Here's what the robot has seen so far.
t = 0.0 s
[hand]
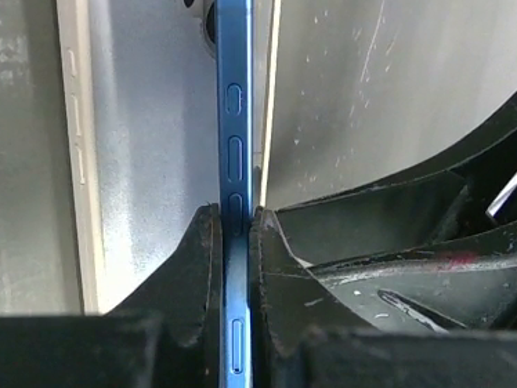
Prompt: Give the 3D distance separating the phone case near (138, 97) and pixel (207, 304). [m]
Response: Approx. 0.091 m.

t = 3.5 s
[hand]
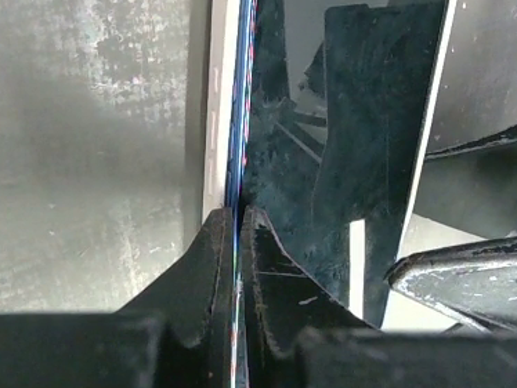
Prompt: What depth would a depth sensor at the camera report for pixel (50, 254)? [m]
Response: Approx. 0.138 m.

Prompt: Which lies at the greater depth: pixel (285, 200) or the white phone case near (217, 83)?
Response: Pixel (285, 200).

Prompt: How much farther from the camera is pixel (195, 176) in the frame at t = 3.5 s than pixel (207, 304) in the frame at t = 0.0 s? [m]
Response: 0.068 m.

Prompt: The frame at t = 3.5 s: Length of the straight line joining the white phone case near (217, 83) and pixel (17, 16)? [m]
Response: Approx. 0.049 m.

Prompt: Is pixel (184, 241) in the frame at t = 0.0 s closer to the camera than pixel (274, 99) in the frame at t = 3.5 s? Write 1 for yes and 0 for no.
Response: 1

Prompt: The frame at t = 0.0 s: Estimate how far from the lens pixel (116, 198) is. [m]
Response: Approx. 0.168 m.

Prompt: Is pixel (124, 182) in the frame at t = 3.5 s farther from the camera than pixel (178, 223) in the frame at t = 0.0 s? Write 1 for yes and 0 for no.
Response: 0

